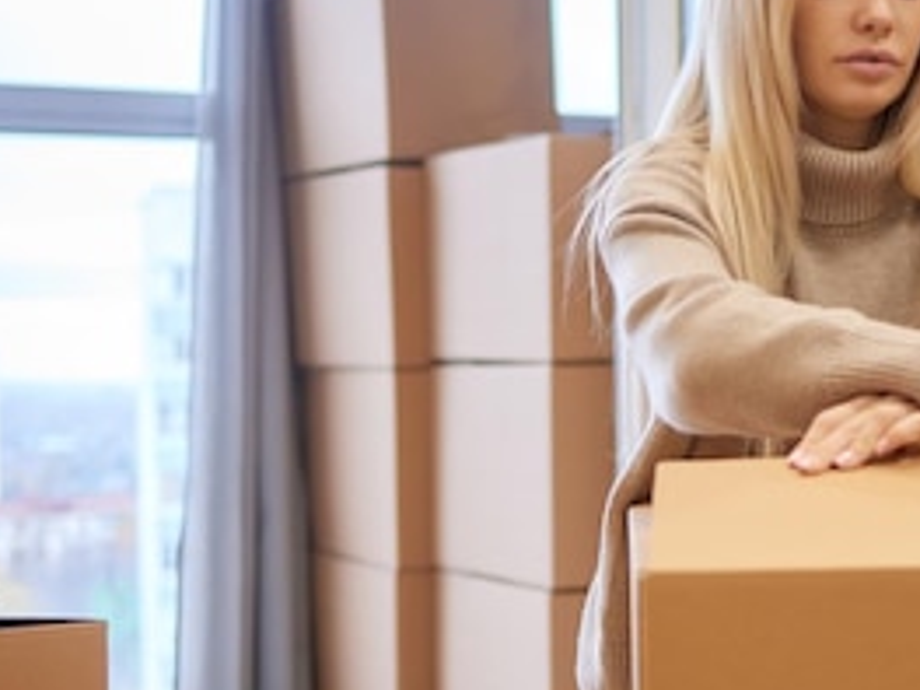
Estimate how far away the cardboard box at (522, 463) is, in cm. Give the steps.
Edge pixels: (522, 364), (522, 585)
Physical size ~ 33.9 cm
Size in the image = 585 - 364 = 221 px
Focal length ~ 2160 px
Distance = focal length * physical size / size in the image = 2160 * 33.9 / 221 = 331.3 cm
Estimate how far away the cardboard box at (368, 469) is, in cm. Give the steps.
Edge pixels: (367, 370), (370, 563)
Physical size ~ 31.8 cm
Size in the image = sqrt((370 - 367)**2 + (563 - 370)**2) = 193 px
Distance = focal length * physical size / size in the image = 2160 * 31.8 / 193 = 355.9 cm
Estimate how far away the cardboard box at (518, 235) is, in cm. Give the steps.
Edge pixels: (521, 136), (521, 363)
Physical size ~ 34.7 cm
Size in the image = 363 - 136 = 227 px
Distance = focal length * physical size / size in the image = 2160 * 34.7 / 227 = 330.2 cm
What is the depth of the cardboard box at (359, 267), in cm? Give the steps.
Edge pixels: (360, 168), (359, 368)
Physical size ~ 32.9 cm
Size in the image = sqrt((360 - 359)**2 + (368 - 168)**2) = 200 px
Distance = focal length * physical size / size in the image = 2160 * 32.9 / 200 = 355.3 cm
